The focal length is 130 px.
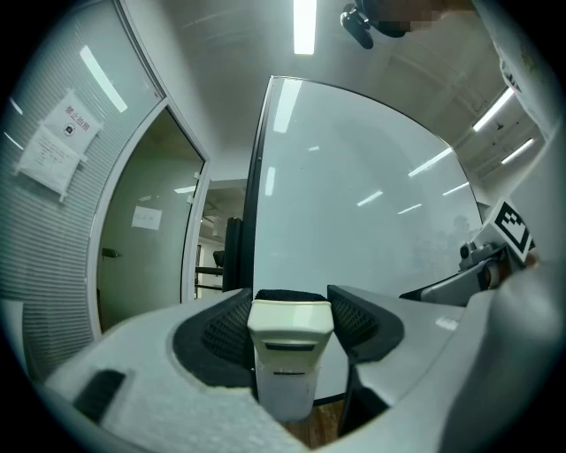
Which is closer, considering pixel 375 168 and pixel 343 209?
pixel 343 209

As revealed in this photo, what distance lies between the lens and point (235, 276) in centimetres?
16.0

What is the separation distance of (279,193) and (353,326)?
18.8 cm

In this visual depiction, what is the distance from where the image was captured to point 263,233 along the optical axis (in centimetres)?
18.8

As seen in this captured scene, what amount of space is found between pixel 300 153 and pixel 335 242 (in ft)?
0.571

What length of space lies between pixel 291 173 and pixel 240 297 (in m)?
0.201

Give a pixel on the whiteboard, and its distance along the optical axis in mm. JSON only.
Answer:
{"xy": [371, 211], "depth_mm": 218}

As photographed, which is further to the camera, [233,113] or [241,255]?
[233,113]

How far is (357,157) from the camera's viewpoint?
0.817 feet

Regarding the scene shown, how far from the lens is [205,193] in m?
1.506

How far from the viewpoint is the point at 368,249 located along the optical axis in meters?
0.199

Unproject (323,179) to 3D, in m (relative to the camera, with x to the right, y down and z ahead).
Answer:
(0.067, -0.082, 0.223)

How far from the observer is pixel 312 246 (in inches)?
7.51

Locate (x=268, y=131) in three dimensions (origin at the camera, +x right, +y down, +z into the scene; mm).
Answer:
(-35, -195, 241)

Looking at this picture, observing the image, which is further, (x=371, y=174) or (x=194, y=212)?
(x=194, y=212)

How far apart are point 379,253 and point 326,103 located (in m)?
0.419

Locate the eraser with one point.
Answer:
(288,354)

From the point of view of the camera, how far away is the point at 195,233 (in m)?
1.335

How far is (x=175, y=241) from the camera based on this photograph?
1140mm
